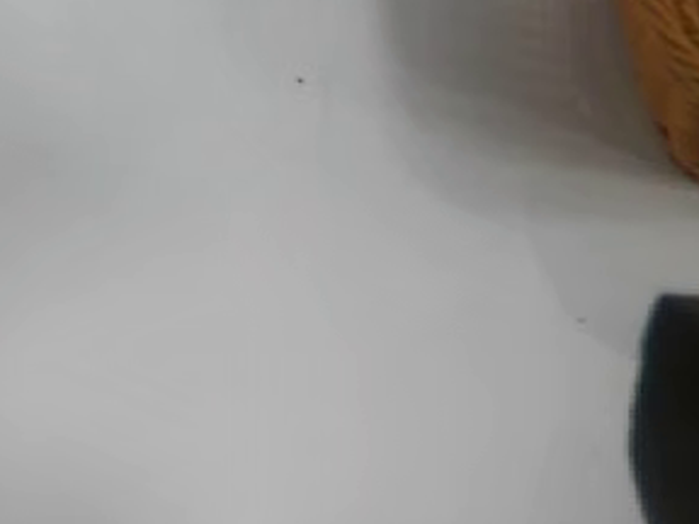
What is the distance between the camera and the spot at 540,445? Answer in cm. 41.3cm.
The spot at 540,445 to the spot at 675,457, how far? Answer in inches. 11.6in.
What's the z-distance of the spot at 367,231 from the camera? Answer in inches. 17.6in.
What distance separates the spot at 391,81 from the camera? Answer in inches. 19.1in.
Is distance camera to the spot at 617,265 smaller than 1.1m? Yes.
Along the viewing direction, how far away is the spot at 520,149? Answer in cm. 47.5cm.
